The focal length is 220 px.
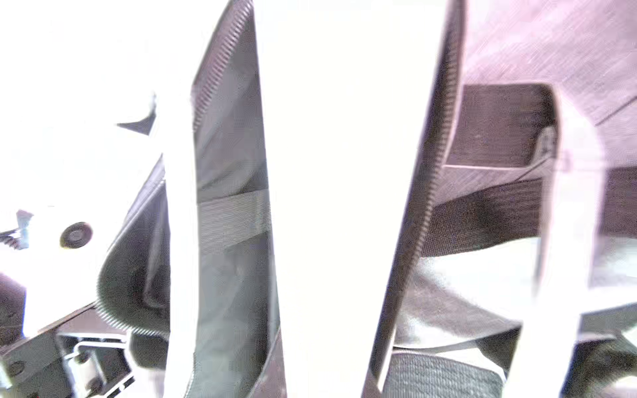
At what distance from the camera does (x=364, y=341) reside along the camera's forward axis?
0.204 ft

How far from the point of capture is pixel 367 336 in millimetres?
62

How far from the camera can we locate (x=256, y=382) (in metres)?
0.064

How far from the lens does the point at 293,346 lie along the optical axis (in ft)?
0.191

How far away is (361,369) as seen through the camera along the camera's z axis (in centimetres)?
6.2

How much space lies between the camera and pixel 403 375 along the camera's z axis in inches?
6.40
